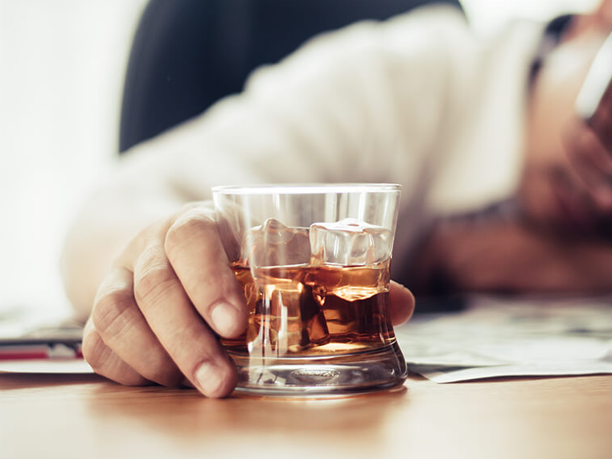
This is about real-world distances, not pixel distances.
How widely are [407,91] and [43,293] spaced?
57.0 inches

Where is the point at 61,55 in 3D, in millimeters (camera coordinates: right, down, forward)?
(-750, -539, 2218)

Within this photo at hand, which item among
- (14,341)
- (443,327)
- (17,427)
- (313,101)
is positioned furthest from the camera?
(313,101)

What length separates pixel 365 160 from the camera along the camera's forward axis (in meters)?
1.30

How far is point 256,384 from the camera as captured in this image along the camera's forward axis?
0.39 metres

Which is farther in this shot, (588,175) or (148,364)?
(588,175)

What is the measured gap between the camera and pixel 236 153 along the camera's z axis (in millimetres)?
1036

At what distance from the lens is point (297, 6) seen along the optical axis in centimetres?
129

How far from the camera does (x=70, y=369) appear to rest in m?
0.50

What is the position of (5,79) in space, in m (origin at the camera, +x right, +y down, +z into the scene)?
(-0.91, -0.46, 2.20)

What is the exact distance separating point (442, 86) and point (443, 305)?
0.56 meters

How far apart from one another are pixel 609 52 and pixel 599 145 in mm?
179

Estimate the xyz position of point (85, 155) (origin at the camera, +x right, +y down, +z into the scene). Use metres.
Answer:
(-0.69, -0.23, 2.27)

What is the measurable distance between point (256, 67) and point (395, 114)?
0.28m

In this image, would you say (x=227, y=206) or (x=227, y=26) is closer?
(x=227, y=206)

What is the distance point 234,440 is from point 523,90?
49.7 inches

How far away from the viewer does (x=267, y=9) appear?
4.18 ft

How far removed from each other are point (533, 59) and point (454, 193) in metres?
0.34

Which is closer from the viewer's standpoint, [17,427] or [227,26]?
[17,427]

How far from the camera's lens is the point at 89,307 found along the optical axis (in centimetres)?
73

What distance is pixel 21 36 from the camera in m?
2.19

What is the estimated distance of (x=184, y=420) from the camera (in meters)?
0.34

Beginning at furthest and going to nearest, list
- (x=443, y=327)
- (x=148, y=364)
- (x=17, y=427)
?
(x=443, y=327) > (x=148, y=364) > (x=17, y=427)
